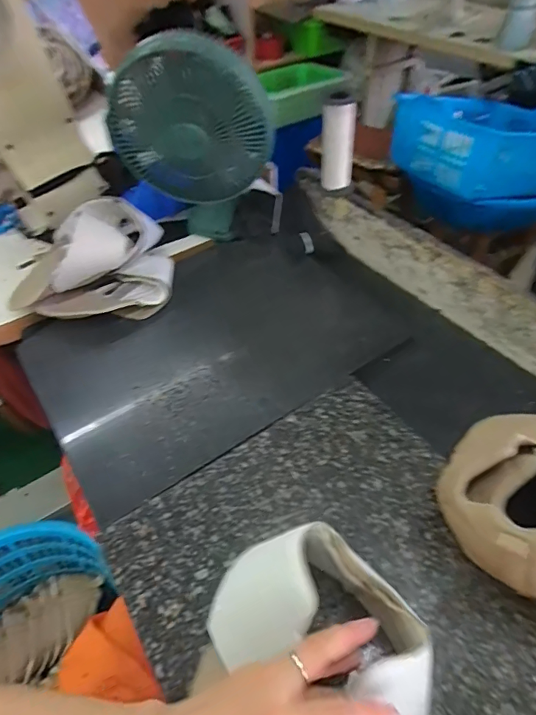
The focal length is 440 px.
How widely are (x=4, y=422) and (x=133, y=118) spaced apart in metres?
1.081

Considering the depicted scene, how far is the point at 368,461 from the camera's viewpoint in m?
0.488

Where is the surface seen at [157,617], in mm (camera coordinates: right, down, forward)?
(-98, 231, 394)

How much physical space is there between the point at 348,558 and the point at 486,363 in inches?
14.22

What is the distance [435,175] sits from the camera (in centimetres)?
107.9

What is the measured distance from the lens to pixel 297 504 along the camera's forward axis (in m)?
0.460

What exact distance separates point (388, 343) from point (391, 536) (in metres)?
0.260

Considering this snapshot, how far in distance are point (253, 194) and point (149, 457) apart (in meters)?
0.499

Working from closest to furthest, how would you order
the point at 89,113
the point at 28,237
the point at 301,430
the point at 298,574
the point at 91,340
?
the point at 298,574 → the point at 301,430 → the point at 91,340 → the point at 28,237 → the point at 89,113

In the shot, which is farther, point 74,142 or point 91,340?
point 74,142

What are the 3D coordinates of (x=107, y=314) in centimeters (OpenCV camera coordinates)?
(-23.1, -6.2, 64.0)

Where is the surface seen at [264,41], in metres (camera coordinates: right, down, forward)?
(-0.013, -1.189, 1.672)

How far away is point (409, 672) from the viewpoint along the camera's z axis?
30.3 centimetres

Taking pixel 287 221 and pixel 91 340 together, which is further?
pixel 287 221

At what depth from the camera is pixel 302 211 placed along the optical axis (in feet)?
2.550

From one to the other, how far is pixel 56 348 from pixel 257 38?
59.12 inches

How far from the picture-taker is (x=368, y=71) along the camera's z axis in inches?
67.69

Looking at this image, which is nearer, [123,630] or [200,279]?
[123,630]

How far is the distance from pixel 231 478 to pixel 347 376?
0.198 metres

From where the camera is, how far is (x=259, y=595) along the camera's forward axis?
36.0cm

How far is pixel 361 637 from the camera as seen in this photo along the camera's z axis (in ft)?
1.019

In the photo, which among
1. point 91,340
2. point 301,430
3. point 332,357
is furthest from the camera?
point 91,340

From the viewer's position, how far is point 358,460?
49.0 centimetres
